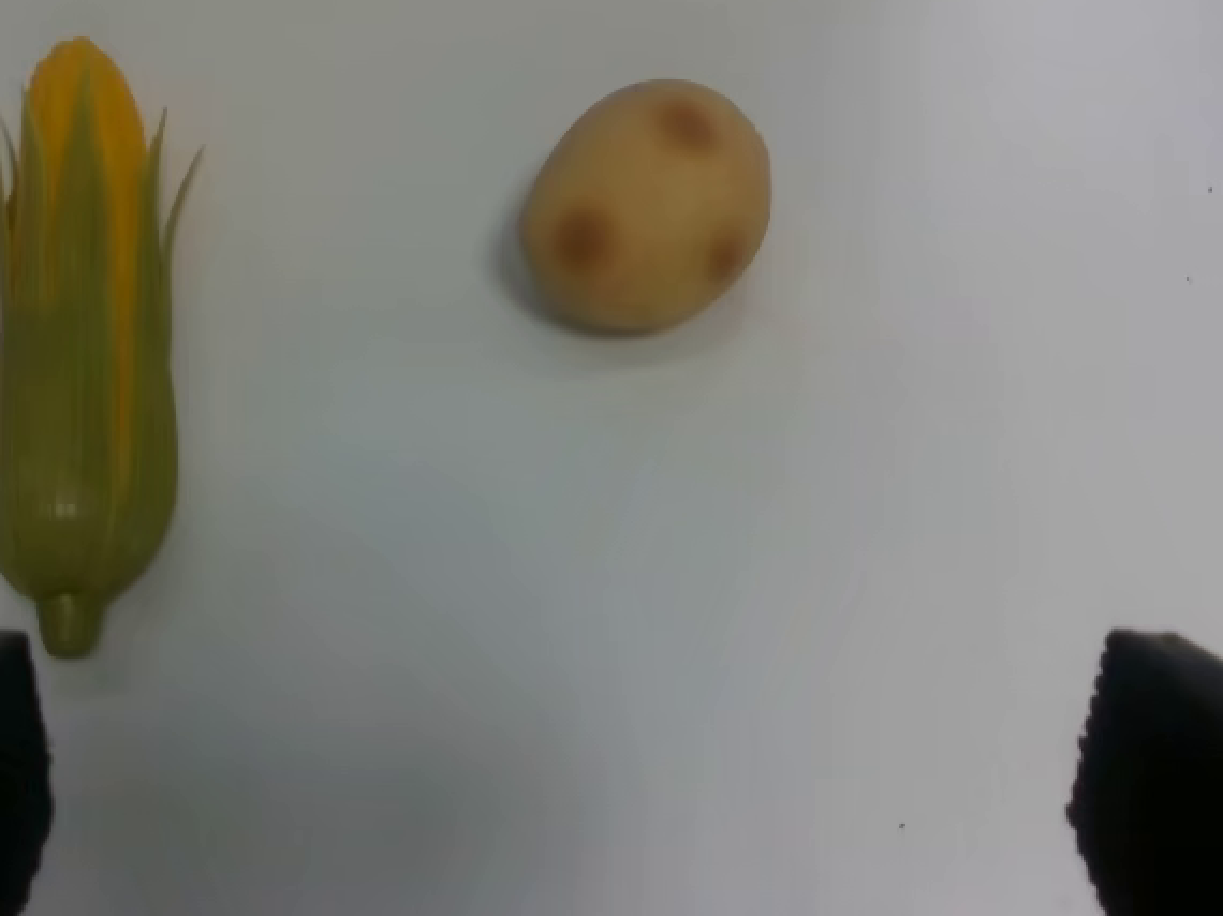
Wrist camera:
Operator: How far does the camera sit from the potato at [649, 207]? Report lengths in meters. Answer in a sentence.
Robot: Seen from the camera, the potato at [649, 207] lies at a depth of 0.349 meters.
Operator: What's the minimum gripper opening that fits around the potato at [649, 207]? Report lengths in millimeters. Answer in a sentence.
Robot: The breadth of the potato at [649, 207] is about 75 millimeters.
